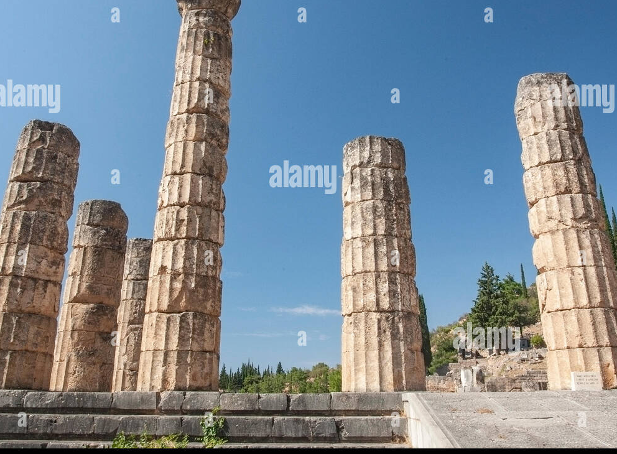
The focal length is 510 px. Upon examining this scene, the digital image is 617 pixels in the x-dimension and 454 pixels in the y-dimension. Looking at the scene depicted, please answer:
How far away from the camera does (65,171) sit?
12.8 m

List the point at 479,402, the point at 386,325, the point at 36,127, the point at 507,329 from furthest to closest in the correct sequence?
the point at 507,329
the point at 36,127
the point at 386,325
the point at 479,402

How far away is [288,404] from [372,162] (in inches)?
213

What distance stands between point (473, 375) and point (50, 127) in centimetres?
1959

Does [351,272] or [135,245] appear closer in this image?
[351,272]

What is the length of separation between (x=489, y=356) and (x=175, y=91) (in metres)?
37.1

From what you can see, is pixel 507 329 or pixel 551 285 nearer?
pixel 551 285

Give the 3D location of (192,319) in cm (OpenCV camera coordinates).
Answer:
(-242, 193, 1078)

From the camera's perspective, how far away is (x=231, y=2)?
529 inches

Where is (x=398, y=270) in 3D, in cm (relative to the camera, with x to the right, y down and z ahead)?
(189, 90, 1082)

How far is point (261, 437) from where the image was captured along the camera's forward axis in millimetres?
8718

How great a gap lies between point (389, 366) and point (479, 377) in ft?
48.5

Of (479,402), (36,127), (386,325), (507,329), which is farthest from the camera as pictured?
(507,329)

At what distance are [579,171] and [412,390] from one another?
607 cm

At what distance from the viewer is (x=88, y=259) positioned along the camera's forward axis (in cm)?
1482

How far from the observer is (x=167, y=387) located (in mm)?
10230

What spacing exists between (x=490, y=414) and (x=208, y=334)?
19.6 feet

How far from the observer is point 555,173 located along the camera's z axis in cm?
1140

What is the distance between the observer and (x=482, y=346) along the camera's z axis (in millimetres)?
45537

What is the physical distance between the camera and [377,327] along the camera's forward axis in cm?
1036

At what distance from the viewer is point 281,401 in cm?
914

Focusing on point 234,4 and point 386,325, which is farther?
point 234,4

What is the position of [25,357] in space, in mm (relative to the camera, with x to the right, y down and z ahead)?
(-6262, 2878, 11447)
